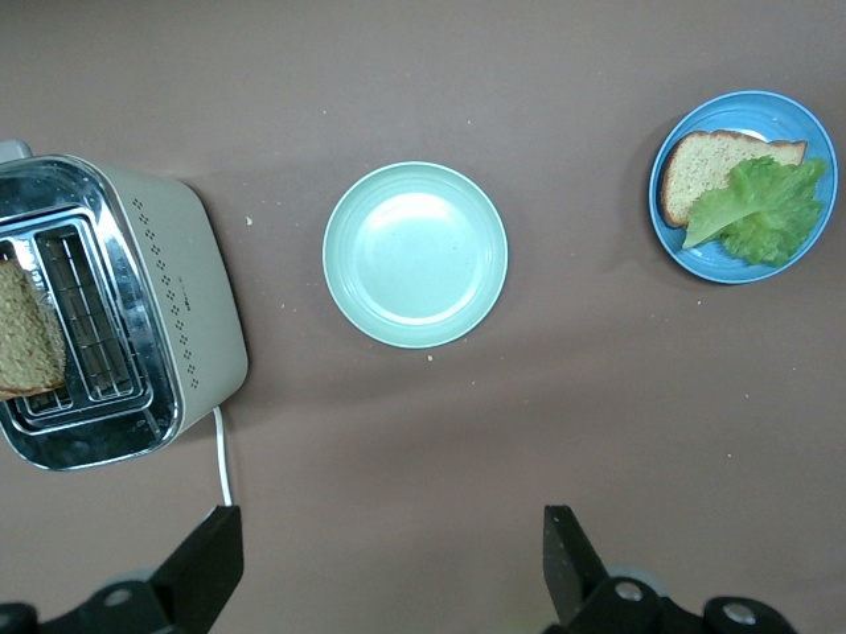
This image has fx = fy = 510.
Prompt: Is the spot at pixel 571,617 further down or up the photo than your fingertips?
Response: The spot at pixel 571,617 is further down in the photo.

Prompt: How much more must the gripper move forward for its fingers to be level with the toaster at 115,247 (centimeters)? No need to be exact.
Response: That'd be 24 cm.

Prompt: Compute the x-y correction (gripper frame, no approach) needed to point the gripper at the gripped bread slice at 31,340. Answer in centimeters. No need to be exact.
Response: You'd move 30 cm left and 3 cm up.

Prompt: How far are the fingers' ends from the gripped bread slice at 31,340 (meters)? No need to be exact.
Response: Distance is 0.39 m.

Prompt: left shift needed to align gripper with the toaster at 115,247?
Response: yes

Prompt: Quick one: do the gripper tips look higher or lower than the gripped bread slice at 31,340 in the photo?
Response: In the photo, the gripper tips appear lower than the gripped bread slice at 31,340.

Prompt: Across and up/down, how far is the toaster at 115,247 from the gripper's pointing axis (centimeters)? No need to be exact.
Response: Move 23 cm left and 10 cm up.

